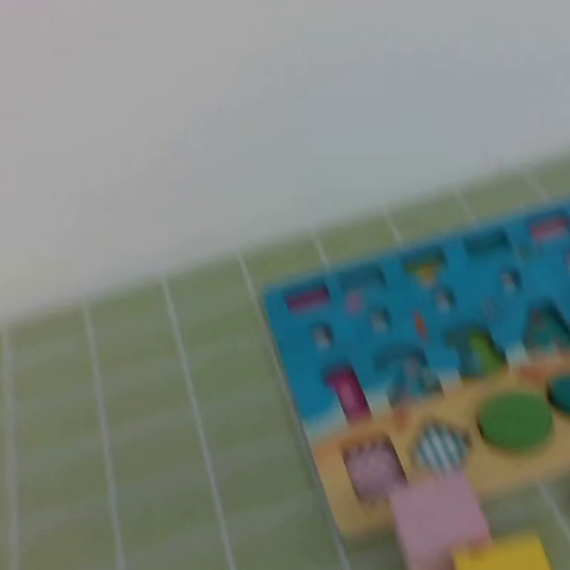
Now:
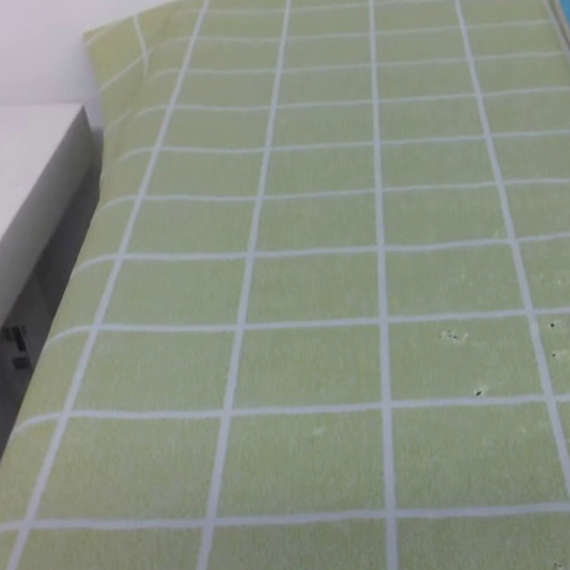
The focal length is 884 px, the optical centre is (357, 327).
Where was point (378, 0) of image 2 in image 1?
[97, 332]
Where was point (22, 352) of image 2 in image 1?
out of view
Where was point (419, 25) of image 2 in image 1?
[143, 365]
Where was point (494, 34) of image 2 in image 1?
[215, 367]
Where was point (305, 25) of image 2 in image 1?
[32, 386]
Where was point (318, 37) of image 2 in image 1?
[47, 403]
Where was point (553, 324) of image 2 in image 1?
out of view
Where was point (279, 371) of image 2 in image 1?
out of view
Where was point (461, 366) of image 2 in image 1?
out of view
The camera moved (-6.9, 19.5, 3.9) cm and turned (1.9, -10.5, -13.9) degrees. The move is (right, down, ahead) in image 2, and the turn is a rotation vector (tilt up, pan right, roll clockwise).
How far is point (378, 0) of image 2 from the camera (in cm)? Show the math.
In image 1: (97, 332)
Lens distortion: small
Without the rotation = (97, 332) rotated by (-1.9, 10.5, 13.9) degrees = (267, 319)
Parallax in y = 319 - 0 = 319 px
Pixels from centre = 319 - 327 = -8 px
Depth = (focal length * move down - pixels from centre * move ahead) / parallax = (884 * 19.5 - (-8) * 3.9) / 319 = (17238 - (-31.2)) / 319 = 17269.2 / 319 = 54.1 cm
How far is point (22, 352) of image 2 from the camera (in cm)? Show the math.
In image 1: out of view, so can't triangulate
Depth by eye: about 62.7 cm
